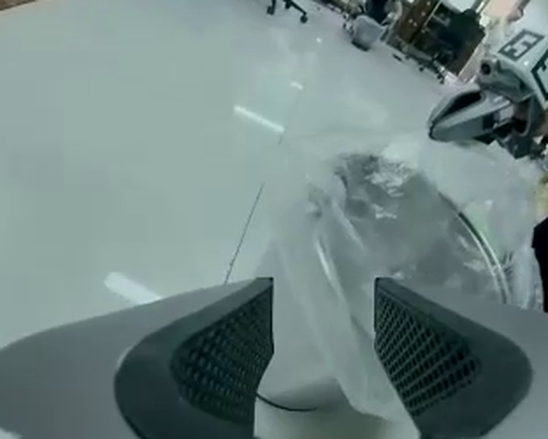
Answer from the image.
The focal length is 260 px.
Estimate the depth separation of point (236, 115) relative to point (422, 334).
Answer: Compared with point (422, 334), point (236, 115) is farther from the lens by 0.682 metres.
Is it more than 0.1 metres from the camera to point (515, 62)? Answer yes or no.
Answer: Yes
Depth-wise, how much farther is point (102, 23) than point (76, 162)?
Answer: Along the depth axis, point (102, 23) lies beyond point (76, 162) by 0.302 metres.
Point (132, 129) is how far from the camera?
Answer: The estimated depth of point (132, 129) from the camera is 0.575 metres.
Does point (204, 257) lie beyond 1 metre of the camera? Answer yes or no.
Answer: No
